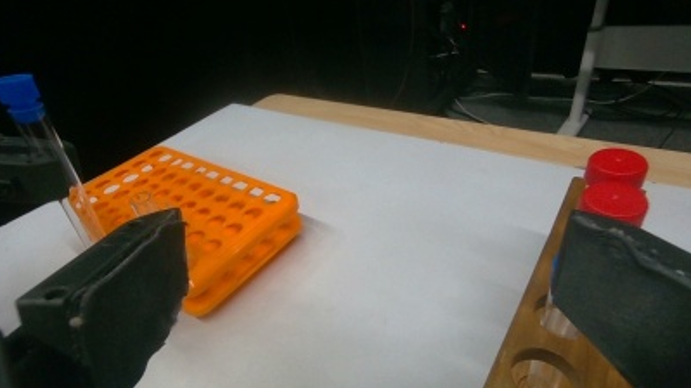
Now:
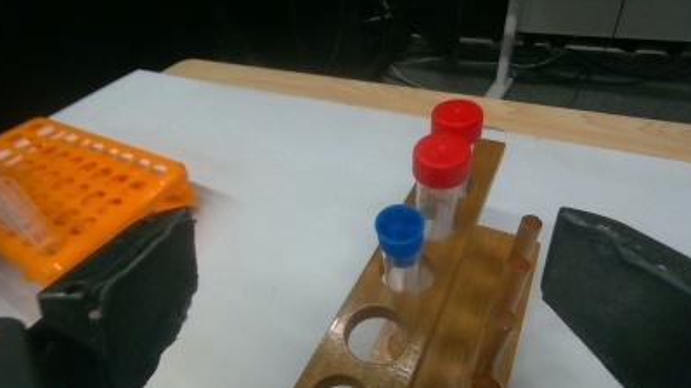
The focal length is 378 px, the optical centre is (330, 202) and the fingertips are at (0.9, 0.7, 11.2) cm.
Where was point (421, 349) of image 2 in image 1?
out of view
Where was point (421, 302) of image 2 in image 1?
[587, 347]
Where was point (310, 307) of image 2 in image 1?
[422, 341]
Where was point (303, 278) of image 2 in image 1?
[413, 311]
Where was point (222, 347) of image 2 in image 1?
[336, 374]
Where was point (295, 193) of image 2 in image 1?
[396, 226]
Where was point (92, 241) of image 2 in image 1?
[219, 262]
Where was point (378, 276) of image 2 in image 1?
[533, 317]
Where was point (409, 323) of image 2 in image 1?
[579, 368]
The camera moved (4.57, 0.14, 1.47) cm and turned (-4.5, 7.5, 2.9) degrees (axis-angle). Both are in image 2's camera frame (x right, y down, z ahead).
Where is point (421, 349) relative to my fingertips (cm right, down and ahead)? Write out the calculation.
Match in image 1: out of view, so can't triangulate
Depth by eye ~ 13.0 cm
Right of the camera = (x - centre x) * depth / focal length = (421 - 330) * 13.0 / 378 = 3.1 cm
Down from the camera = (y - centre y) * depth / focal length = (349 - 202) * 13.0 / 378 = 5.1 cm
Offset = (right, down, depth) - fingertips = (3.1, 5.1, 13.0) - (0.9, 0.7, 11.2) = (2.2, 4.4, 1.8) cm
Is that point where the fingertips would close? no
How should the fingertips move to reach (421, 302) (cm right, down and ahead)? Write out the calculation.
Match in image 1: (587, 347)
Lens distortion: small
With the camera's turn undone = (587, 347) rotated by (4.5, -7.5, -2.9) degrees = (521, 294)
Parallax in x = 521 - 421 = 100 px
Pixels from centre = 521 - 330 = 191 px
Depth = (focal length * move right - pixels from centre * move ahead) / parallax = (378 * 4.57 - 191 * 1.47) / 100 = (1727.46 - 280.77) / 100 = 1446.69 / 100 = 14.5 cm
Right of the camera = (x - centre x) * depth / focal length = (421 - 330) * 14.5 / 378 = 3.5 cm
Down from the camera = (y - centre y) * depth / focal length = (302 - 202) * 14.5 / 378 = 3.8 cm
Offset = (right, down, depth) - fingertips = (3.5, 3.8, 14.5) - (0.9, 0.7, 11.2) = (2.6, 3.1, 3.3) cm
Is that point where the fingertips would close? no
